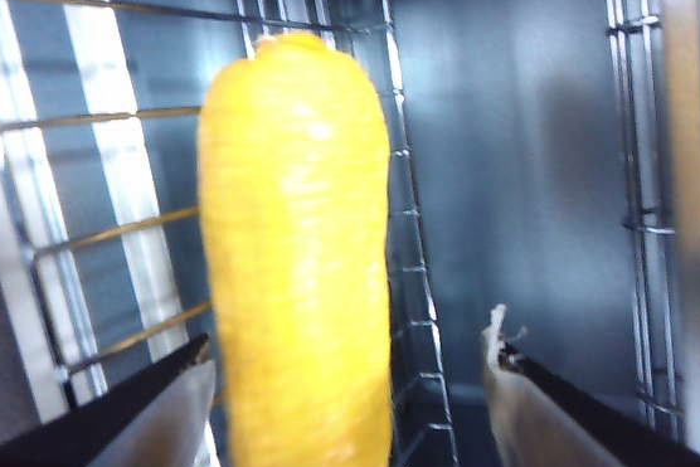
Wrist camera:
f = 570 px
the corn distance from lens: 5.0 in.
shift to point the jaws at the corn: 0.5 in to the left / 0.6 in up.
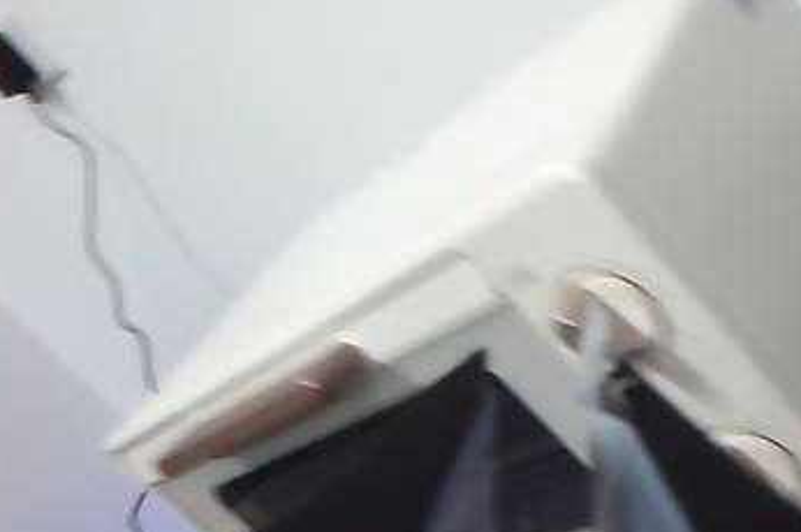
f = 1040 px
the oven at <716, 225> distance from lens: 13.9 in.
